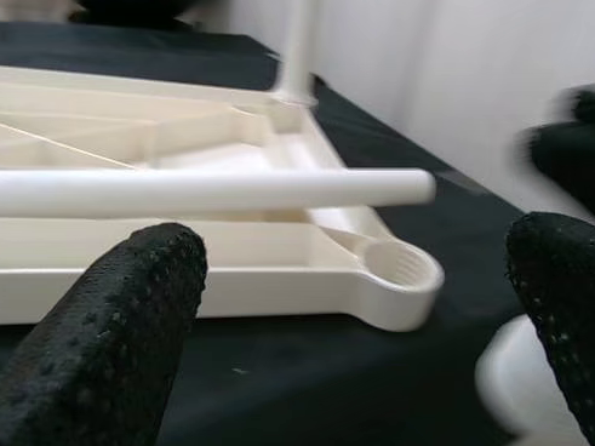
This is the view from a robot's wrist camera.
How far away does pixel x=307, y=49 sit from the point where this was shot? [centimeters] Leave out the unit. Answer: 52.3
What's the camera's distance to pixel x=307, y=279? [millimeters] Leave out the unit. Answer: 263
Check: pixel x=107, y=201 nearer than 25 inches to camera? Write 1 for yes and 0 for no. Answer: 1
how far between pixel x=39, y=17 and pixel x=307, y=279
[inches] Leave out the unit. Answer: 42.3
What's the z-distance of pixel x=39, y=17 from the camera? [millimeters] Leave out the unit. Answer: 1054
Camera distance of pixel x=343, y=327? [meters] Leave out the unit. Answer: 0.287
